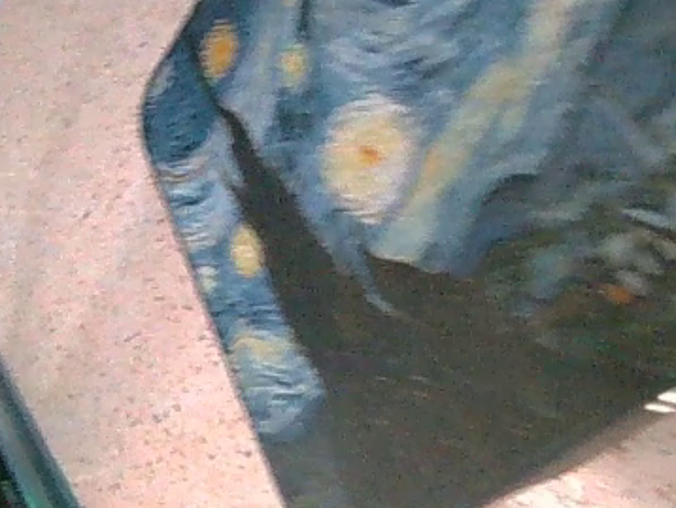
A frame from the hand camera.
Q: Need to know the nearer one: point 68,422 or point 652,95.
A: Point 652,95.
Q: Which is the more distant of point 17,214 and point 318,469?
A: Point 17,214.
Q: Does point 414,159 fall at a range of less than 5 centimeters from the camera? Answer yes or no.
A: No.
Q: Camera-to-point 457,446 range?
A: 12.1 centimeters.
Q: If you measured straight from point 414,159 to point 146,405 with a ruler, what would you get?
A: 25.6 centimeters.
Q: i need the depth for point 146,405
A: 34.5 centimeters.
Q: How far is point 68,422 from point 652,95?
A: 38.0 centimeters.
